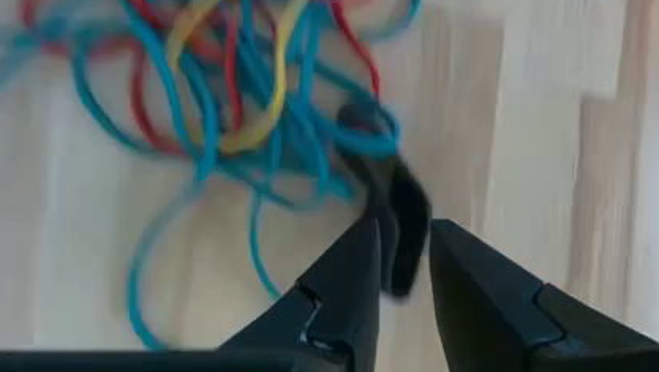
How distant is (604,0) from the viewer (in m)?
0.17

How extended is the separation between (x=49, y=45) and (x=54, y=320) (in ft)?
0.26

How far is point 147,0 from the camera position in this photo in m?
0.15

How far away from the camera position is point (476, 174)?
0.17m

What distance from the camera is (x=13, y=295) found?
154 mm

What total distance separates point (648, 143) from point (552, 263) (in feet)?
0.18

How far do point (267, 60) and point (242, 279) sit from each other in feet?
0.21

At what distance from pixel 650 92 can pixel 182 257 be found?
0.541ft

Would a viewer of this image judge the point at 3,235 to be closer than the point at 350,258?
No

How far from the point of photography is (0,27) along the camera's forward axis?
149 millimetres

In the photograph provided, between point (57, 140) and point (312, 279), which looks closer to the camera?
point (312, 279)

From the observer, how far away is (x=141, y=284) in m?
0.16

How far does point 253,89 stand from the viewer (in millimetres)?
147

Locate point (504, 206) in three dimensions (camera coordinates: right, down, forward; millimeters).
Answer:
(58, 7, 167)

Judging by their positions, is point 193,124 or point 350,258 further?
point 193,124

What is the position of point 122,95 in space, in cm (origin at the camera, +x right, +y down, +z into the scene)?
(-6.0, -2.6, 15.3)

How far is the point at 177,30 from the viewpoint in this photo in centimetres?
14.3

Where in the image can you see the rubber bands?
(206,27)
